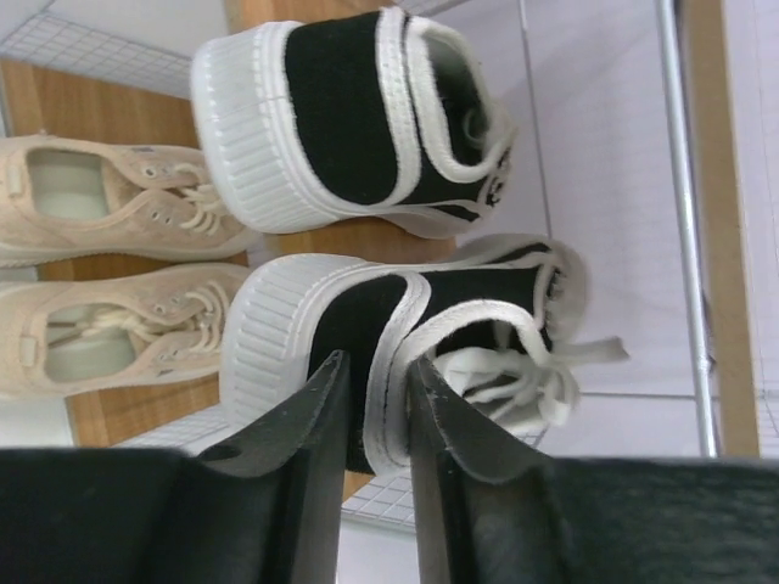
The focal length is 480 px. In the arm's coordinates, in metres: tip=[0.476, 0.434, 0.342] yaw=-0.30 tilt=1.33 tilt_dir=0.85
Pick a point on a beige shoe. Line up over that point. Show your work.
Beige shoe: at (147, 329)
Spot straight below the gripper: (29, 375)
Gap right in the image ≈ 0.069 m
Gap up in the image ≈ 0.035 m
Image right, in the arm's axes = (cos(yaw), sin(yaw)) = (cos(-0.30), sin(-0.30)) = (0.955, -0.296)
Image up, in the arm's axes = (-sin(yaw), cos(yaw)) = (0.296, 0.955)
Move = gap right × image right + gap up × image up = 0.069 × (0.955, -0.296) + 0.035 × (0.296, 0.955) = (0.076, 0.013) m
New position = tip + move = (0.476, 0.434) + (0.076, 0.013) = (0.552, 0.447) m
Length of the move = √(0.076² + 0.013²) = 0.077 m
Already lined up (within 0.02 m)? 0.077 ≥ 0.02, so no
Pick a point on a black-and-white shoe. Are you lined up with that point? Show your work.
Black-and-white shoe: at (334, 121)
Spot straight below the gripper: (29, 375)
Gap right in the image ≈ -0.017 m (measured in the arm's xy plane; from this camera angle, the point appears right of the landing spot)
Gap up in the image ≈ 0.078 m
Image right, in the arm's axes = (cos(yaw), sin(yaw)) = (cos(-0.30), sin(-0.30)) = (0.955, -0.296)
Image up, in the arm's axes = (-sin(yaw), cos(yaw)) = (0.296, 0.955)
Move = gap right × image right + gap up × image up = -0.017 × (0.955, -0.296) + 0.078 × (0.296, 0.955) = (0.007, 0.080) m
New position = tip + move = (0.476, 0.434) + (0.007, 0.080) = (0.483, 0.514) m
Length of the move = √(0.007² + 0.080²) = 0.080 m
Lined up (within 0.02 m)? 0.080 ≥ 0.02, so no
